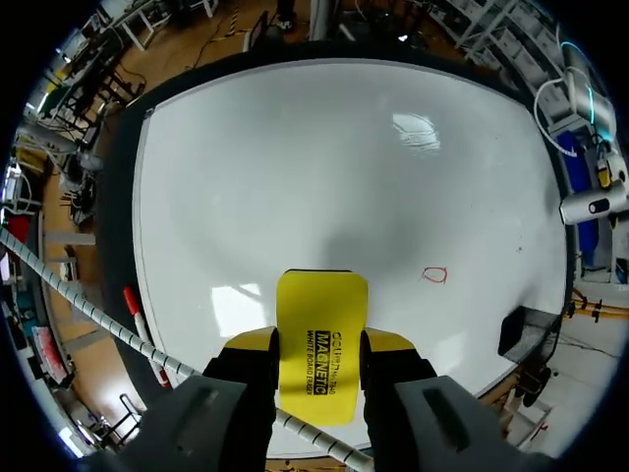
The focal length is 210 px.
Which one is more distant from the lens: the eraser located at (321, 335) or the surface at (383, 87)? The surface at (383, 87) is more distant.
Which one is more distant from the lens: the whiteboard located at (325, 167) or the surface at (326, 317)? The whiteboard located at (325, 167) is more distant.
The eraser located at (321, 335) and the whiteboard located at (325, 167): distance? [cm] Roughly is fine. Roughly 17 centimeters.
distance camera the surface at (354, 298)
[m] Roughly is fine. 0.10 meters from the camera.
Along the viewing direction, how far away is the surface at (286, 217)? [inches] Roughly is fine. Looks like 8 inches.
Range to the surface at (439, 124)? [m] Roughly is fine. 0.22 meters.
